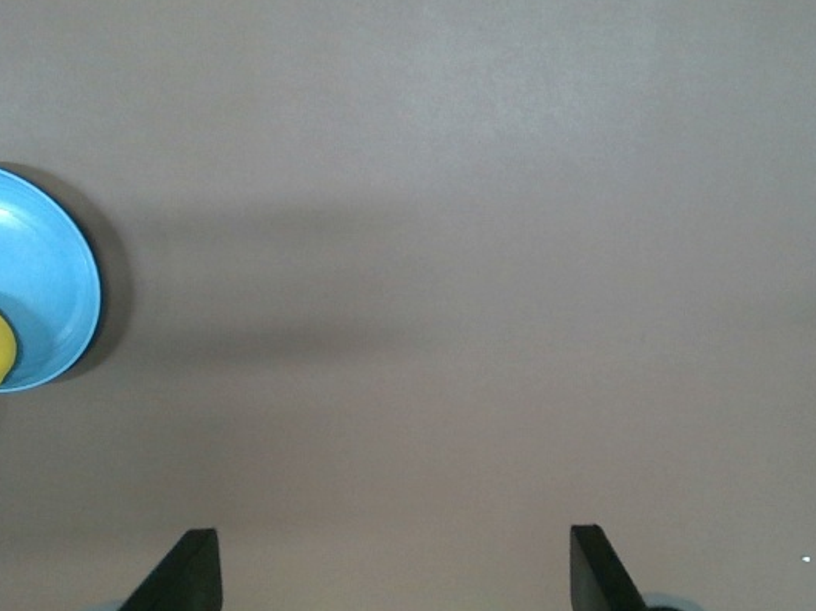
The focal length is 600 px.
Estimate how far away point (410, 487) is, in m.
0.593
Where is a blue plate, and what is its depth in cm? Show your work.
Pixel: (17, 254)
Edges: (20, 179), (20, 390)
Apparent span = 390 - 179 = 211 px
True span ≈ 18.0 cm
Distance = focal length · true span / apparent span = 600 · 18.0 / 211 = 51.2 cm
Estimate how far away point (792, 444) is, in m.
0.606
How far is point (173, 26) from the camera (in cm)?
47.1
